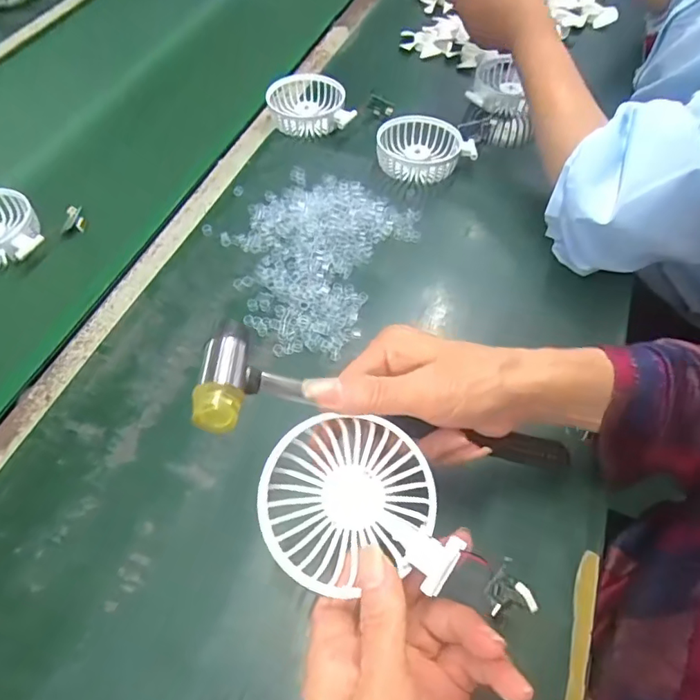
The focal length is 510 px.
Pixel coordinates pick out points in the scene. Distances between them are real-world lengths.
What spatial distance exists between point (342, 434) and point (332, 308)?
0.172 meters

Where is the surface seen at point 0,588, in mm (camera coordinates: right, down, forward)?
(-221, 151, 320)

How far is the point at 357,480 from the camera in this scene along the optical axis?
0.939 ft

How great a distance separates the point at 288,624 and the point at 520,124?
59.0 centimetres

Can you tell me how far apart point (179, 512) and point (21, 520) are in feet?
0.347

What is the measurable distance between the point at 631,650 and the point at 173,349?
37.3cm

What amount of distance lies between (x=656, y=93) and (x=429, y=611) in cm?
52.5

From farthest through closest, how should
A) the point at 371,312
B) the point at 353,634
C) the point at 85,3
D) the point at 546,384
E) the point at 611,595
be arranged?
the point at 85,3 > the point at 371,312 > the point at 611,595 > the point at 546,384 > the point at 353,634

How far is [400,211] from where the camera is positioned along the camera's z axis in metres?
0.505

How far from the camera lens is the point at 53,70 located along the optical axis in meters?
0.773

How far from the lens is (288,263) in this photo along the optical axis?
0.471 metres

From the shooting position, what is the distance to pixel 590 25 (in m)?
0.735

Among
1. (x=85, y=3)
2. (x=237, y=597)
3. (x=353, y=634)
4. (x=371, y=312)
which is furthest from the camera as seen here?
(x=85, y=3)

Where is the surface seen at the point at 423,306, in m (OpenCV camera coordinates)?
(0.066, -0.039, 0.453)

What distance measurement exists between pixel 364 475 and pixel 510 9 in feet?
1.552

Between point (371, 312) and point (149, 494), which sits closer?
point (149, 494)

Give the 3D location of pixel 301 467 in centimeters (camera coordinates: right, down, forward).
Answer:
(-2.8, 6.8, 29.0)

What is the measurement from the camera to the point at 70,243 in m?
0.513

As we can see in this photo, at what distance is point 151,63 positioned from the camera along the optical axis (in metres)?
0.791

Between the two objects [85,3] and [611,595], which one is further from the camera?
[85,3]

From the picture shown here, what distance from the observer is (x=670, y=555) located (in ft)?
1.053

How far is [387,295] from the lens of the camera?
1.507 ft

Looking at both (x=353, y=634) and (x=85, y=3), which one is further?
(x=85, y=3)
